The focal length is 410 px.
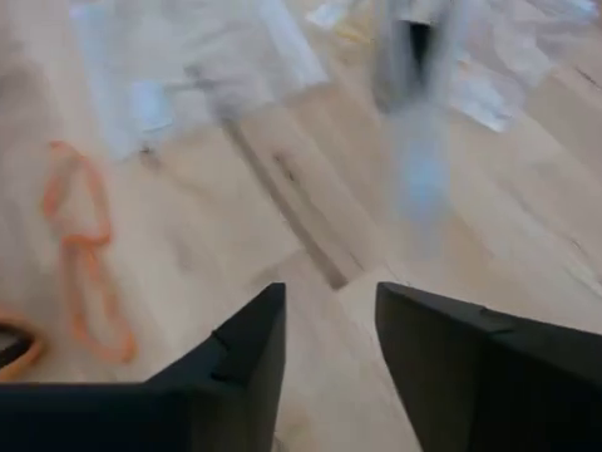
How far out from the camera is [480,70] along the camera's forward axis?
0.287m

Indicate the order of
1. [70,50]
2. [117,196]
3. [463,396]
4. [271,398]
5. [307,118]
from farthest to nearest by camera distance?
[70,50], [307,118], [117,196], [271,398], [463,396]

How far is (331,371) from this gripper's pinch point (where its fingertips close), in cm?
10.8

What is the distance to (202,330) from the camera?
213 mm

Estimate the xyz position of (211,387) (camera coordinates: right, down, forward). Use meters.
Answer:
(-0.012, 0.022, 0.055)

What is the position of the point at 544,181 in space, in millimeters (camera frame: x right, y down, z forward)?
(148, -27, 249)

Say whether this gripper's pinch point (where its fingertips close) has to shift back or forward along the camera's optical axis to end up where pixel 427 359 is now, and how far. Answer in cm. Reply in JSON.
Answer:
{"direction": "back", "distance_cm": 3.4}

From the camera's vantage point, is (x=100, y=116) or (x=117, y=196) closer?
(x=117, y=196)

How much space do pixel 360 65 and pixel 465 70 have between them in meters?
0.074

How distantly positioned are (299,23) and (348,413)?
272 millimetres

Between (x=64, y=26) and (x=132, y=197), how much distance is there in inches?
6.93

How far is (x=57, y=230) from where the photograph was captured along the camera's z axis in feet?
0.785

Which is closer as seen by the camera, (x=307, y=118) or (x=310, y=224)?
(x=310, y=224)

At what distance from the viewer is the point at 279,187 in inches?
9.82

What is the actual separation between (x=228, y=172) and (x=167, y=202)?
42mm

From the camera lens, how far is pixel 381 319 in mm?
100

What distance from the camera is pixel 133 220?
0.242 m

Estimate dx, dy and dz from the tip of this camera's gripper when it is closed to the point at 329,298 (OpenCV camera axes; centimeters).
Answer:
(0.7, 2.0, 11.0)

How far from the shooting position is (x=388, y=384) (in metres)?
0.200

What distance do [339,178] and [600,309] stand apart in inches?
6.15

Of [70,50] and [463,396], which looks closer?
[463,396]

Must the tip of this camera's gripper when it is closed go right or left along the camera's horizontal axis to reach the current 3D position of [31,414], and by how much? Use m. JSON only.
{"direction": "left", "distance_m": 0.033}

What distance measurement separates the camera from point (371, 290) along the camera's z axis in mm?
221

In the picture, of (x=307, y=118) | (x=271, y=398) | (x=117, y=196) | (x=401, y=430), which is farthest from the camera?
(x=307, y=118)

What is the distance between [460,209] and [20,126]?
0.295 meters

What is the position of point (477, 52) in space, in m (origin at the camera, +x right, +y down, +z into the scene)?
(0.127, -0.125, 0.294)

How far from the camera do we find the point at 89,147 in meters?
0.265
